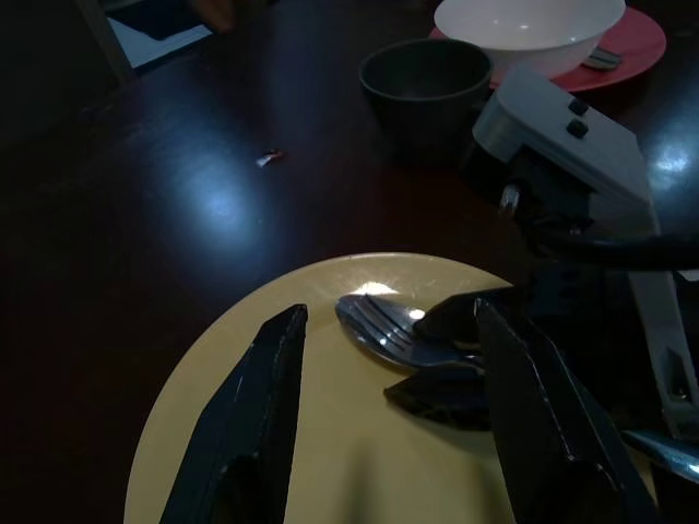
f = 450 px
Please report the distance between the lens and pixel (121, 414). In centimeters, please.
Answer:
22.4
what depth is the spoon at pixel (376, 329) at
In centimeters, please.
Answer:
22.8
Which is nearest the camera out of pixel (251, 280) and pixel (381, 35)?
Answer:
pixel (251, 280)
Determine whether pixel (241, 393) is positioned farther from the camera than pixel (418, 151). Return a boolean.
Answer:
false
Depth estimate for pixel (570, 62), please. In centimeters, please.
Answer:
34.1
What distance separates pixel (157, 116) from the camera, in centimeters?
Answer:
43.9
